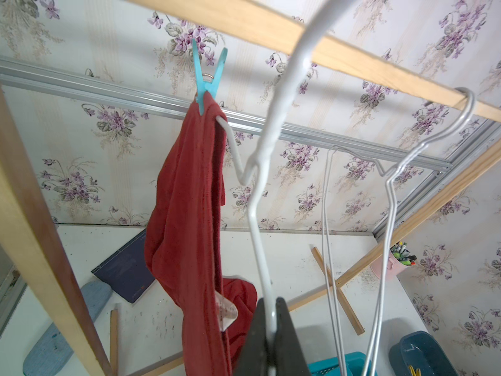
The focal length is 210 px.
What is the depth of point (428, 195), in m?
0.825
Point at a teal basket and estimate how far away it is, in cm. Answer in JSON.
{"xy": [321, 368], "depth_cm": 44.3}
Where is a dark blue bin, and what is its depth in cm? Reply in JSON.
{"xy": [419, 352], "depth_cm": 65.3}
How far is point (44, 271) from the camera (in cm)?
11.9
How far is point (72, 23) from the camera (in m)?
0.332
